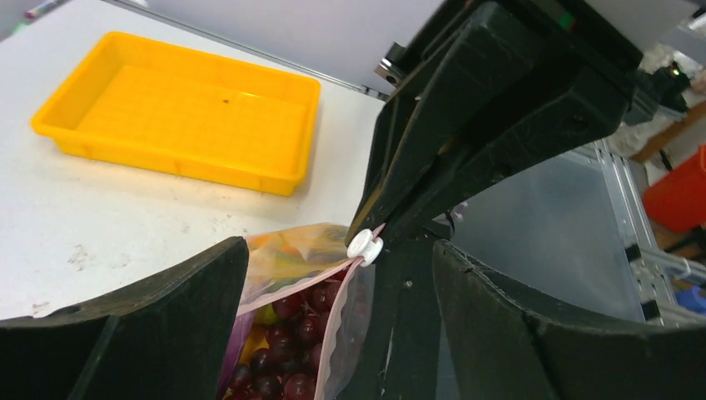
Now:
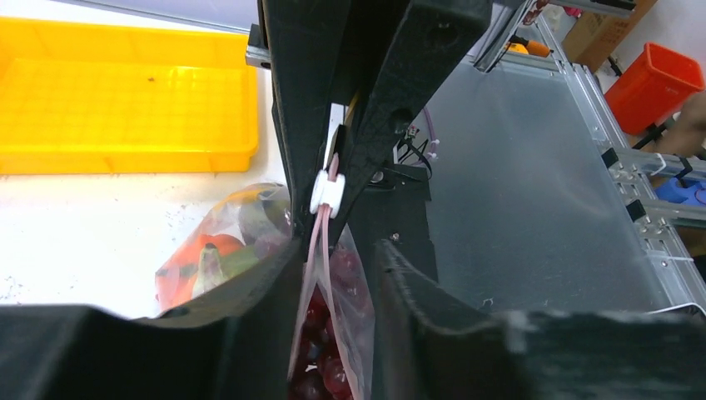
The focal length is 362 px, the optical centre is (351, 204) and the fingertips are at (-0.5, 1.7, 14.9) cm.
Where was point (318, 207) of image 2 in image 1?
[354, 257]
